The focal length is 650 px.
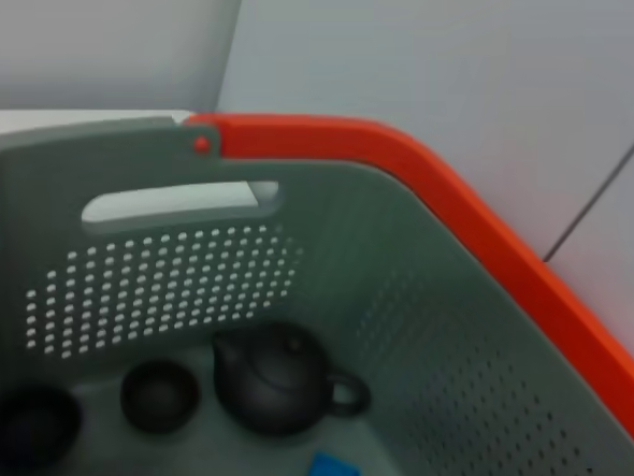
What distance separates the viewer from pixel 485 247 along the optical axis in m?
0.35

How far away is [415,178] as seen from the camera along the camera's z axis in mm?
375

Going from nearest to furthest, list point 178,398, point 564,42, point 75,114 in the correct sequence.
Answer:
point 564,42, point 178,398, point 75,114

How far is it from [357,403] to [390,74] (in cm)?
23.1

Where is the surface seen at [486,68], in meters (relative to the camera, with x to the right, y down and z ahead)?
(0.100, -0.101, 0.391)

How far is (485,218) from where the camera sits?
13.68 inches

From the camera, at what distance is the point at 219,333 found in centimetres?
42.2

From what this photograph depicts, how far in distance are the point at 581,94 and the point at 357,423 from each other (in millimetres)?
259

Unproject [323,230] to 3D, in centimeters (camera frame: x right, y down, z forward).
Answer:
(0.4, -0.5, 40.7)

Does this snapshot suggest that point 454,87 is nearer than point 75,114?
Yes

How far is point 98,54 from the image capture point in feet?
1.97

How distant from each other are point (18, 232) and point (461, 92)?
0.27 m

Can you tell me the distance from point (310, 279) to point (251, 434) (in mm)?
108

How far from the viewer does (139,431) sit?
40.3 centimetres

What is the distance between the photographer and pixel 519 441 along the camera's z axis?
0.35 m

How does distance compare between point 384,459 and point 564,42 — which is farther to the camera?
point 384,459

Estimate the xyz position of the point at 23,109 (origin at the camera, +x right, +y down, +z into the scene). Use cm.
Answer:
(-27.3, -12.0, 61.2)

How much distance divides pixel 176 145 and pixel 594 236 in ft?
0.72

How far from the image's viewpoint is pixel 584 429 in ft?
1.03

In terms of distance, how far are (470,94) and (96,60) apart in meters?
0.37

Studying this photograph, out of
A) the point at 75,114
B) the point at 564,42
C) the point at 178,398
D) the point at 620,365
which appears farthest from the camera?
the point at 75,114

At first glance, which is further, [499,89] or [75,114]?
[75,114]

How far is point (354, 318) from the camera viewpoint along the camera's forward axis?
1.494 ft
